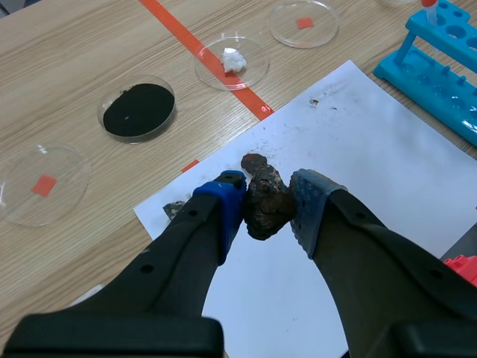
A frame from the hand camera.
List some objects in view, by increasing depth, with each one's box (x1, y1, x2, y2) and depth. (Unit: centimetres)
- white paper sheet: [135, 61, 477, 358]; 24.3 cm
- clear petri dish: [0, 145, 89, 227]; 30.0 cm
- blue test tube rack: [374, 0, 477, 146]; 31.0 cm
- black powder: [103, 84, 175, 137]; 33.4 cm
- clear petri dish: [97, 75, 177, 143]; 33.5 cm
- white powder chunk: [222, 48, 247, 72]; 34.5 cm
- clear petri dish: [194, 35, 269, 91]; 36.0 cm
- clear petri dish: [269, 0, 339, 48]; 38.7 cm

